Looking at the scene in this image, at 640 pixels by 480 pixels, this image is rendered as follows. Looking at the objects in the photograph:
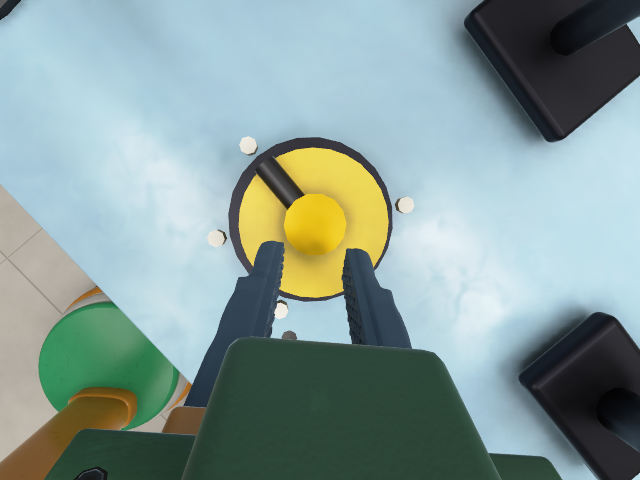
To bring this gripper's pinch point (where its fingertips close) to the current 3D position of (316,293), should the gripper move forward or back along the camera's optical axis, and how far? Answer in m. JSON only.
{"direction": "forward", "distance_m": 0.042}

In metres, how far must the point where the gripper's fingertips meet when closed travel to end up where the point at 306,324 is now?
0.161

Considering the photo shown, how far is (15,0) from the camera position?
0.272 m

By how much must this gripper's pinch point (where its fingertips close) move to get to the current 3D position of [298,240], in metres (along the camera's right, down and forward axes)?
(-0.009, -0.010, 0.029)

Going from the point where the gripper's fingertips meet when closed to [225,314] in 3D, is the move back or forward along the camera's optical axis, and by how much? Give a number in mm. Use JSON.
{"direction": "back", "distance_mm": 63}

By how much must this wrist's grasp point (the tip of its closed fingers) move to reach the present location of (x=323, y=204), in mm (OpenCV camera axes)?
(5, -30, 28)

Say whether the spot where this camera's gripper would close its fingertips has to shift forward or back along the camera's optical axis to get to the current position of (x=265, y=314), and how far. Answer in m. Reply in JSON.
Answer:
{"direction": "back", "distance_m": 0.060}

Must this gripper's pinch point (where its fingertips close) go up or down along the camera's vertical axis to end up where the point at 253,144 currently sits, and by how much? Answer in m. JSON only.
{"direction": "up", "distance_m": 0.075}

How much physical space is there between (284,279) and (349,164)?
0.079 m

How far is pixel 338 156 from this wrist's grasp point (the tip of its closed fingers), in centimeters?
7.0

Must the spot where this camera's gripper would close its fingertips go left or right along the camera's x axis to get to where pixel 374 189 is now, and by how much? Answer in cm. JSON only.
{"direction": "right", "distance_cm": 3.6}

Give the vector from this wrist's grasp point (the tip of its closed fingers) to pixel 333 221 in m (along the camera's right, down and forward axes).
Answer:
(0.011, -0.021, 0.030)

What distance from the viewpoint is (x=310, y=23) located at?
290mm

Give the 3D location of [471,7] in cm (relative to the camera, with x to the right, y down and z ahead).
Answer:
(13.1, -20.1, 29.7)

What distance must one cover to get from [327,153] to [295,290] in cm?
8.4

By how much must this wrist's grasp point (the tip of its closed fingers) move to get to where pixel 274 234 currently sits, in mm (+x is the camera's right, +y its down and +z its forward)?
(-24, -13, 37)

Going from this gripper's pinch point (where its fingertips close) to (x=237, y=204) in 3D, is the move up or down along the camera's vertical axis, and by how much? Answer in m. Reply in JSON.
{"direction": "up", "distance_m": 0.035}

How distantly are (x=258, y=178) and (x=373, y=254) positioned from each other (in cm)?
8.3

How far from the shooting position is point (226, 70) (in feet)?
0.951

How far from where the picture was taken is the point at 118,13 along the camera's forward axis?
281mm
